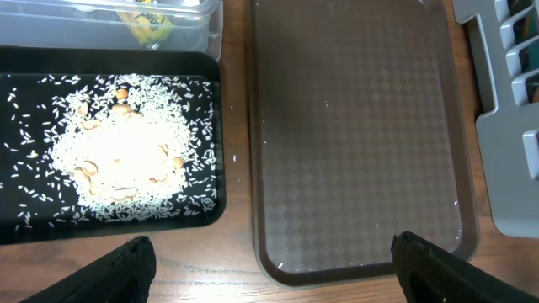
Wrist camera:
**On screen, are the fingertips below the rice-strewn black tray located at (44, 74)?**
yes

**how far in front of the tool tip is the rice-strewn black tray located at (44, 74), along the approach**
~232 mm

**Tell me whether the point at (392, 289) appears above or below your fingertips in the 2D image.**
below

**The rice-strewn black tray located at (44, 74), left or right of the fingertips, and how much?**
left: 249 mm

